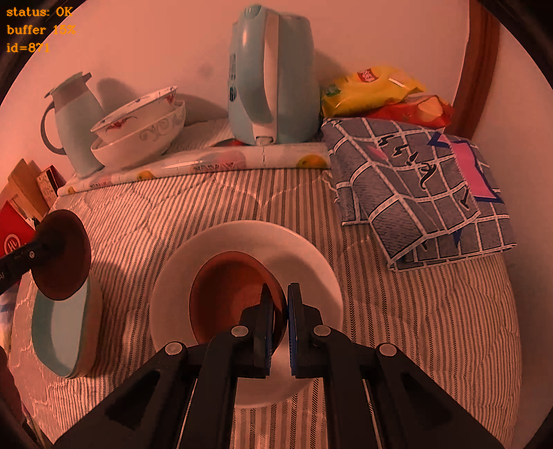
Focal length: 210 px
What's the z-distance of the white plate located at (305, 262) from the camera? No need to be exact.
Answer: 6 in.
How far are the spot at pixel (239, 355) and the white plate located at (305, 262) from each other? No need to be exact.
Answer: 3 in.
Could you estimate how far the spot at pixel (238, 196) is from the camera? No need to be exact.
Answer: 10 in.
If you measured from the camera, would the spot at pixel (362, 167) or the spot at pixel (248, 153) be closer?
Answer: The spot at pixel (362, 167).
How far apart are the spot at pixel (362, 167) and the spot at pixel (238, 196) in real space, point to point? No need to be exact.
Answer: 6 in.
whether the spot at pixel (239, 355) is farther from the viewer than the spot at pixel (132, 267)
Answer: No.
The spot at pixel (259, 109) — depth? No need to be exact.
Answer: 8 in.
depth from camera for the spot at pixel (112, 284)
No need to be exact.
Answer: 7 in.
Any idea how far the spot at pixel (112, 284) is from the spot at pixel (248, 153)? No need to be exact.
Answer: 9 in.
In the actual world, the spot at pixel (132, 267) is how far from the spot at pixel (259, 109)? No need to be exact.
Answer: 9 in.
